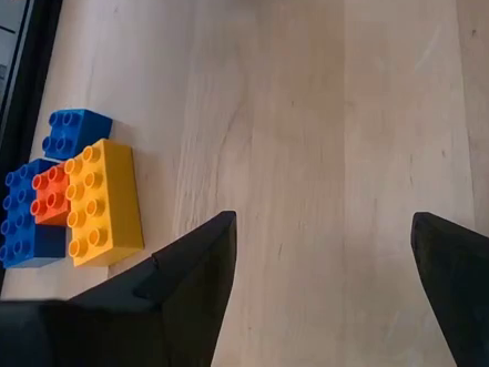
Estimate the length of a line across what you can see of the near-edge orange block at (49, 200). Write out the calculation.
Real size ≈ 3.3 cm
Opposite edges: (49, 169), (49, 224)
Apparent size = 224 − 169 = 55 px
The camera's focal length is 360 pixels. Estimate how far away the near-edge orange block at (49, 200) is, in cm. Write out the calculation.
Depth = focal length × real size ÷ apparent size = 360 × 3.3 ÷ 55 = 21.6 cm
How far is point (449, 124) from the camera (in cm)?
13.0
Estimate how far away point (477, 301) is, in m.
0.075
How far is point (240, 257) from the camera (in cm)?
16.1
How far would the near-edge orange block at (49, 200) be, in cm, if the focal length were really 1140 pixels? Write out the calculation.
Depth = focal length × real size ÷ apparent size = 1140 × 3.3 ÷ 55 = 68.4 cm
